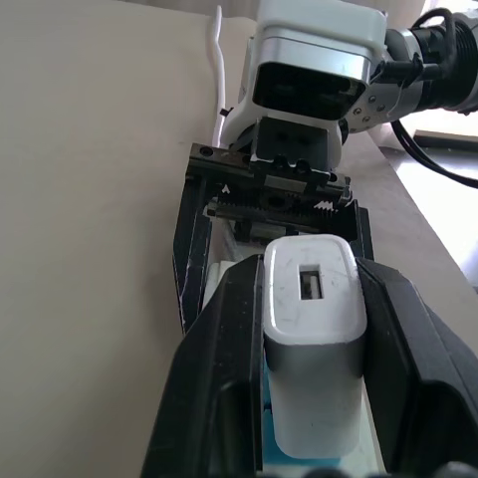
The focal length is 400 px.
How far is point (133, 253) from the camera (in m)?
0.207
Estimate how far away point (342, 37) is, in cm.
12.7
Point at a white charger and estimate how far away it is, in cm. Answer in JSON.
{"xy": [313, 345], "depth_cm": 7.7}
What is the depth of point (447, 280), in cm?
23.1
